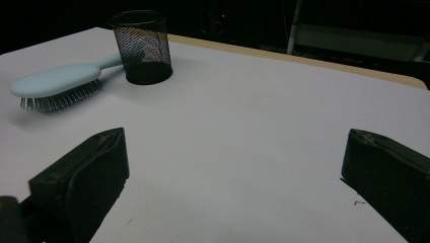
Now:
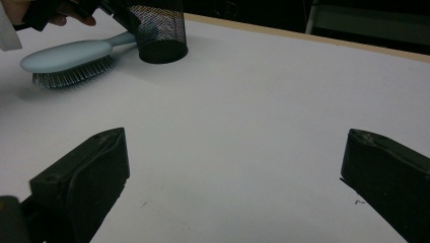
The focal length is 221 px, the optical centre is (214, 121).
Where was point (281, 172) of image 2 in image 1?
[258, 184]
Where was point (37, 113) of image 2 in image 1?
[25, 136]
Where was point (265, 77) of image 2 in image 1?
[244, 96]
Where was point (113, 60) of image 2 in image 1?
[101, 83]
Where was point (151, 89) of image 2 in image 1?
[138, 110]
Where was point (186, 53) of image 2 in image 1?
[171, 74]
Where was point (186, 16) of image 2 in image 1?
[170, 38]
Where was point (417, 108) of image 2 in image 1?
[379, 121]
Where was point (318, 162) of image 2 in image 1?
[292, 173]
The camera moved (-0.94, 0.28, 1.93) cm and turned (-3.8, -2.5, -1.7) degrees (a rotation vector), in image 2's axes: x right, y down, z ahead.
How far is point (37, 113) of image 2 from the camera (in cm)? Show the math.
Same point in image 1: (25, 136)
Lens distortion: small
Corrected for the turn = (25, 136) rotated by (3.8, 2.5, 1.7) degrees = (41, 116)
Parallax in x = 41 − 37 = 4 px, too small to triangulate
Estimated depth ≈ 26.4 cm
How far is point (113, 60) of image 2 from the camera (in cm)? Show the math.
Same point in image 1: (101, 83)
Lens distortion: small
Corrected for the turn = (101, 83) rotated by (3.8, 2.5, 1.7) degrees = (113, 65)
Parallax in y = 65 − 60 = 5 px, too small to triangulate
Estimated depth ≈ 36.4 cm
